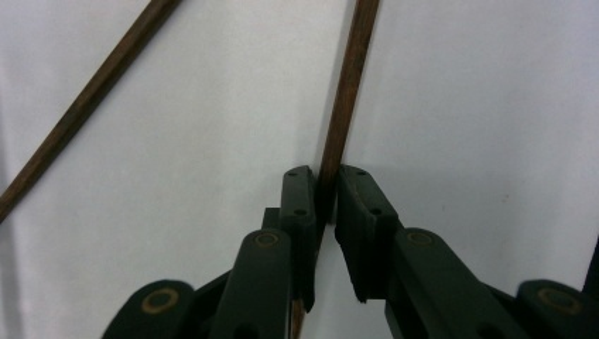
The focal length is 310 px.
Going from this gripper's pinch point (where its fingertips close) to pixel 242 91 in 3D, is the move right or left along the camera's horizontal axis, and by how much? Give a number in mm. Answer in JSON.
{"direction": "left", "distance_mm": 29}

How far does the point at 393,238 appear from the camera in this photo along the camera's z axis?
0.071 meters

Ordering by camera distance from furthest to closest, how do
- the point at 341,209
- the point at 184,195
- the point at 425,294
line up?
the point at 184,195 → the point at 341,209 → the point at 425,294

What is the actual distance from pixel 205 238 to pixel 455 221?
0.301 ft

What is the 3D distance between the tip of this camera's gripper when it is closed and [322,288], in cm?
3.8

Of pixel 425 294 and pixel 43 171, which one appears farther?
pixel 43 171

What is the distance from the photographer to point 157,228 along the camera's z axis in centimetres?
11.5

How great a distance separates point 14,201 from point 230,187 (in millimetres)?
83

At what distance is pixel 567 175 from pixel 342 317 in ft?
0.311

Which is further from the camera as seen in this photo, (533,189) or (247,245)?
(533,189)

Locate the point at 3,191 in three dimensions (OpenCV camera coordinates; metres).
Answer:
(-0.112, 0.008, 0.115)

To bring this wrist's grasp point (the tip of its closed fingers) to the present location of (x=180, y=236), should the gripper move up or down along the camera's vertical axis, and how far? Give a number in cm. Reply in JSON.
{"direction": "down", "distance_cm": 1.8}

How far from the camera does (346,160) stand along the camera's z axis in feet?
0.352

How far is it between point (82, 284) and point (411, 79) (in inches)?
5.74

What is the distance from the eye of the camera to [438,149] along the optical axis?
0.105m

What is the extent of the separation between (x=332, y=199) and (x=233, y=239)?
0.140 feet

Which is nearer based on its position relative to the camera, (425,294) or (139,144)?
(425,294)

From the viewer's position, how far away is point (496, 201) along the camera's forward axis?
4.24 inches

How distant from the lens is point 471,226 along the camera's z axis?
0.110m

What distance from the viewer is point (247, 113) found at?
0.106 m

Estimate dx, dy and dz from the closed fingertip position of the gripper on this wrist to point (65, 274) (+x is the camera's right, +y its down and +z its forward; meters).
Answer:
(-0.102, 0.034, 0.007)

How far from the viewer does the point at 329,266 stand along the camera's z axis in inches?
4.52

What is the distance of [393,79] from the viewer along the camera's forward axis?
0.101 meters

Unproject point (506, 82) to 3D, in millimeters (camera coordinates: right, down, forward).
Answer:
(68, -29, 100)

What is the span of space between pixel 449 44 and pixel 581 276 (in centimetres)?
9.8

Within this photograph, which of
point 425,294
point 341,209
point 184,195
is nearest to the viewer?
point 425,294

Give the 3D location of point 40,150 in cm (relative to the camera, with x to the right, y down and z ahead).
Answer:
(-9.5, -0.7, 11.1)
